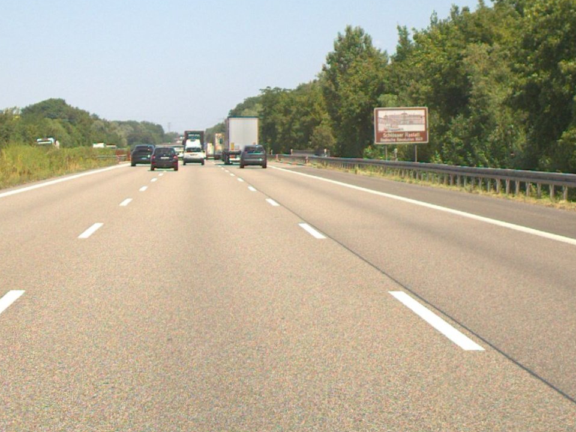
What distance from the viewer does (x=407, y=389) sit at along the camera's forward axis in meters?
12.6

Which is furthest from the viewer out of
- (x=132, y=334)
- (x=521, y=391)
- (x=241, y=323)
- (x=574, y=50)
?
(x=574, y=50)

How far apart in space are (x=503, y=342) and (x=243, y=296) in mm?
4727

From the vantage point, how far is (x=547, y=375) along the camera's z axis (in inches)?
530

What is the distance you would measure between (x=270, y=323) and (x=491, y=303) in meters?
3.05

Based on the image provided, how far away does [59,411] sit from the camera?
458 inches

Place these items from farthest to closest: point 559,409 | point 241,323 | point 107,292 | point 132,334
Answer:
1. point 107,292
2. point 241,323
3. point 132,334
4. point 559,409

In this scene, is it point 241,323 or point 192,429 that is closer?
point 192,429

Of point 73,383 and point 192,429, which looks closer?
point 192,429

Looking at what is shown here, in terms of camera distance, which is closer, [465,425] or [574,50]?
[465,425]

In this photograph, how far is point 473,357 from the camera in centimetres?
1450

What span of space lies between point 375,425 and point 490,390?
170cm

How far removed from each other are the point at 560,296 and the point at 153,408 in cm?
907

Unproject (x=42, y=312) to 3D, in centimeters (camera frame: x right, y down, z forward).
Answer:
(-215, 84, 1794)

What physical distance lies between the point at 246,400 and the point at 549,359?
10.1ft

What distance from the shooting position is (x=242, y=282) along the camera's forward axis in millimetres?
21914

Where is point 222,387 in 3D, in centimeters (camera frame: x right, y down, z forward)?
(-40, 104, 1265)

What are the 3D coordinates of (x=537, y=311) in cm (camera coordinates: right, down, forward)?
(221, 84, 1832)

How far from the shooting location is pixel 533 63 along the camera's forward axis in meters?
73.3

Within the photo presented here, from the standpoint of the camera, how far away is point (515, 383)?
13.0 meters

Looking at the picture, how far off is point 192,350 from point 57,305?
4.12 meters

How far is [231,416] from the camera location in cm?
1141

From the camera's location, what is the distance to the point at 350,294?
2029 centimetres
